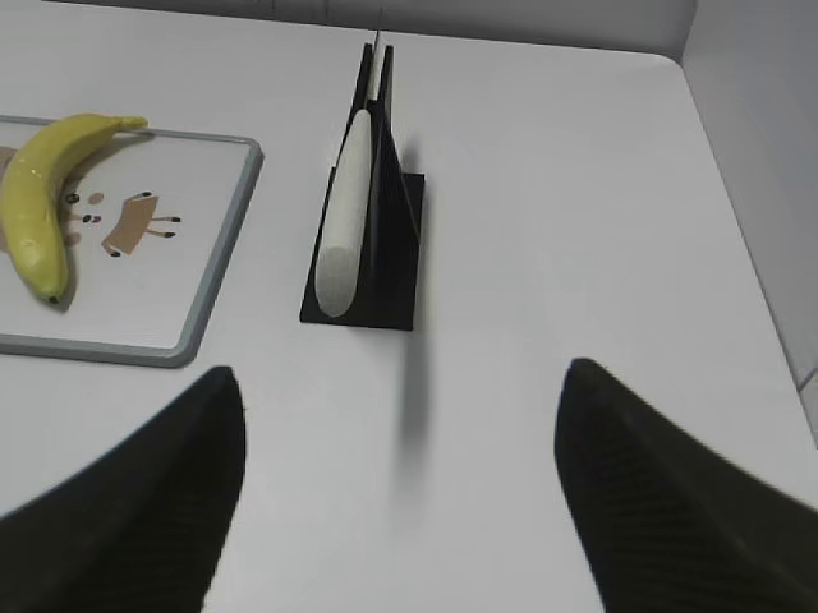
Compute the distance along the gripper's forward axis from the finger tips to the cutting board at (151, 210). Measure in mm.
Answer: approx. 365 mm
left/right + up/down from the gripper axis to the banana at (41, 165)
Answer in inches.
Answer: 10.0 in to the left and 1.5 in down
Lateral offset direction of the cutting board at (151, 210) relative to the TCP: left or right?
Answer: left
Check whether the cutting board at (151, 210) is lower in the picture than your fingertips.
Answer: no
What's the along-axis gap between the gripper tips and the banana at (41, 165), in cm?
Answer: approx. 35.7 cm
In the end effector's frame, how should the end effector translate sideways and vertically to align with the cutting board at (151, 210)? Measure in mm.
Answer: 186 mm to the left and 74 mm down
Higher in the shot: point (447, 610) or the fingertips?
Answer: the fingertips
